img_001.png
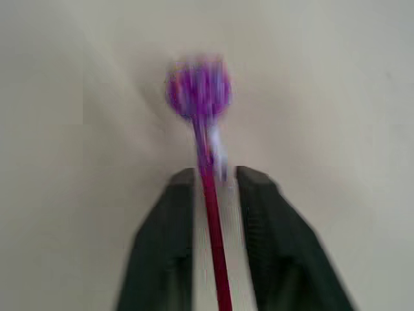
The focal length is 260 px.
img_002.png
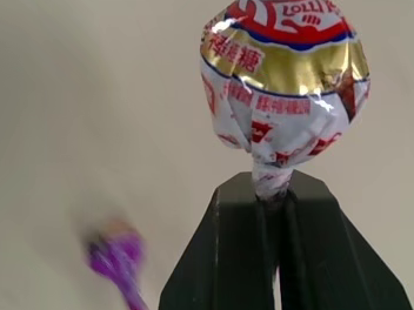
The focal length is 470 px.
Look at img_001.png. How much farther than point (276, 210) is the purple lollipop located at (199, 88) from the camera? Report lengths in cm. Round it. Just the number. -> 3
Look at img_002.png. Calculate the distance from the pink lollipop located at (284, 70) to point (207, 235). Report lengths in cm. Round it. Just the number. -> 3
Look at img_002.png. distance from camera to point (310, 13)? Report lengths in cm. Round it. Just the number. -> 8
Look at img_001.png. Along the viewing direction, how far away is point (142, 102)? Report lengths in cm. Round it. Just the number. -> 11
